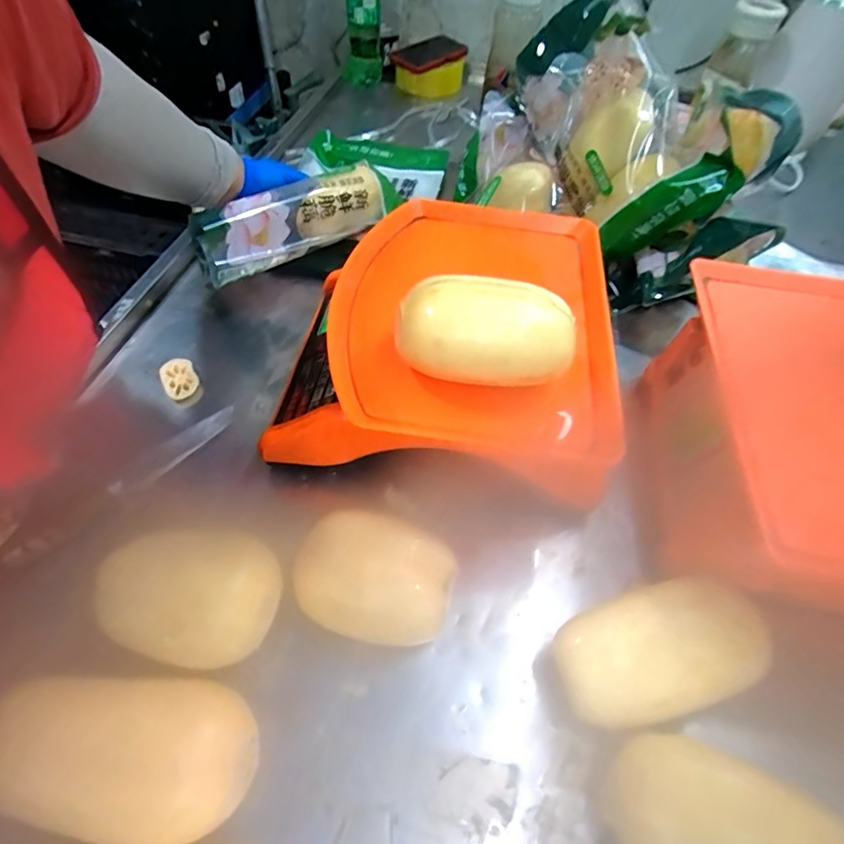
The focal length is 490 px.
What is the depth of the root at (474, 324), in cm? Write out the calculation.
Opposite edges: (396, 321), (575, 342)
Physical size ≈ 12.5 cm
Apparent size = √((575 - 396)² + (342 - 321)²) = 180 px
Depth = focal length × physical size / apparent size = 490 × 12.5 / 180 = 34.0 cm
